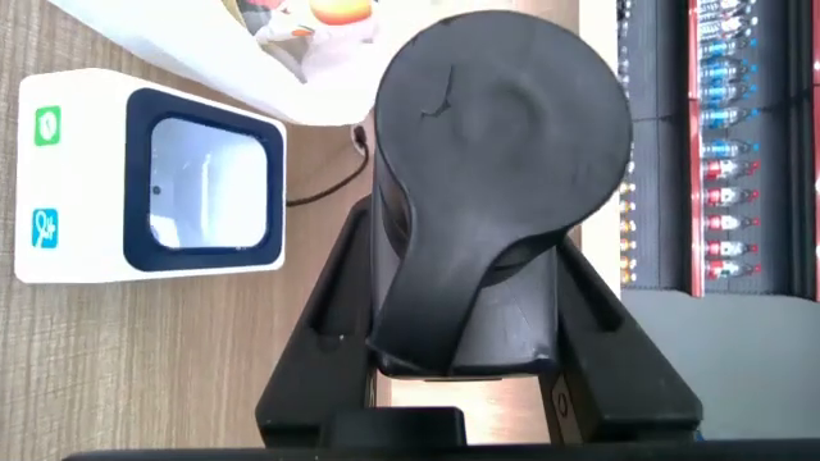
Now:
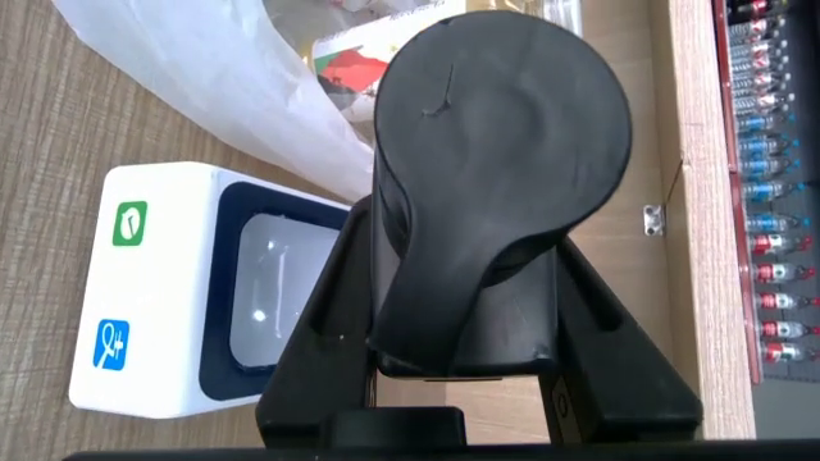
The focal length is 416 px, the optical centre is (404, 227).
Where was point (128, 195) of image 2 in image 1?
[43, 100]
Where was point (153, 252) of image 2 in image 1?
[73, 151]
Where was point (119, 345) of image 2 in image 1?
[52, 228]
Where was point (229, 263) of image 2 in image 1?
[142, 159]
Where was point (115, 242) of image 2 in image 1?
[37, 142]
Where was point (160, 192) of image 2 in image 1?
[73, 97]
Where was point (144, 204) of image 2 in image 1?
[58, 108]
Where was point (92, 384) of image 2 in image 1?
[35, 262]
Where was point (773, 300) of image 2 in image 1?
[719, 222]
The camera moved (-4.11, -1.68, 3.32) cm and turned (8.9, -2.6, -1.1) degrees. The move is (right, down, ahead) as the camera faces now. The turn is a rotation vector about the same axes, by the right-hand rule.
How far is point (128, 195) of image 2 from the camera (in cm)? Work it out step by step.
Match in image 1: (43, 100)
Lens distortion: small
Without the rotation = (43, 100) rotated by (-8.9, 2.6, 1.1) degrees = (88, 165)
Shift in x = 88 - 128 = -40 px
Pixels from centre = 88 - 404 = -316 px
Depth = (focal length * move right - pixels from centre * move ahead) / shift = (416 * (-4.11) - (-316) * 3.32) / (-40) = (-1709.76 - (-1049.12)) / (-40) = -660.64 / (-40) = 16.5 cm
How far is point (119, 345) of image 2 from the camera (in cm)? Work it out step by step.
Match in image 1: (52, 228)
Lens distortion: small
Without the rotation = (52, 228) rotated by (-8.9, 2.6, 1.1) degrees = (79, 285)
Shift in y = 285 - 345 = -60 px
Pixels from centre = 285 - 227 = 58 px
Depth = (focal length * move down - pixels from centre * move ahead) / shift = (416 * (-1.68) - 58 * 3.32) / (-60) = (-698.88 - 192.56) / (-60) = -891.44 / (-60) = 14.9 cm
